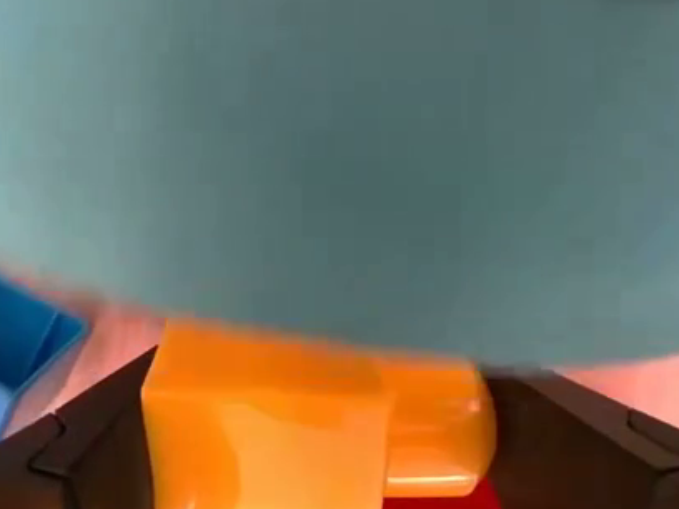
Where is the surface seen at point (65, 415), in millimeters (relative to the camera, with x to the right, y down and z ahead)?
(-37, 22, 68)

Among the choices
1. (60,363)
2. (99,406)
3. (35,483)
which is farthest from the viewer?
(60,363)

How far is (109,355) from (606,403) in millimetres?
95

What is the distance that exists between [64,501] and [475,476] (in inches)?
2.34

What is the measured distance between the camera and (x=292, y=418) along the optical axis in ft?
0.244

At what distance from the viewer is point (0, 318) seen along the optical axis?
10.3cm

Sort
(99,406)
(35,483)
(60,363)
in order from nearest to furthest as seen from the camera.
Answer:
(35,483)
(99,406)
(60,363)

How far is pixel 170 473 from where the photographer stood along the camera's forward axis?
0.074 m

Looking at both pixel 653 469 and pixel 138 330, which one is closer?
pixel 653 469

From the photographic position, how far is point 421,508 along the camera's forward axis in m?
0.102

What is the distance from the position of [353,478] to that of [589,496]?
0.031 m

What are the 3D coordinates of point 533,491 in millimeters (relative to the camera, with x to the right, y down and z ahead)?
(29, 36, 84)

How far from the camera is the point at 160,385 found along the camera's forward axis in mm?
72

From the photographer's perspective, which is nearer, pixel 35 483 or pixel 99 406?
pixel 35 483

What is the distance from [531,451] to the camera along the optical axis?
0.275 ft

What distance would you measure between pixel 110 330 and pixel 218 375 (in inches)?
1.91

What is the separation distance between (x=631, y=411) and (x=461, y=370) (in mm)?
23

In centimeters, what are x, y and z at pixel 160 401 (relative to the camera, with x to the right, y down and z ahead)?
(-2.5, 2.0, 7.2)

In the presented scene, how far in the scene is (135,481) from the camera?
0.074 metres

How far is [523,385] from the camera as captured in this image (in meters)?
0.088

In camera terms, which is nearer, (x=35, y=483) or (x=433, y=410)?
(x=35, y=483)

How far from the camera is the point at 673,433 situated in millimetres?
73
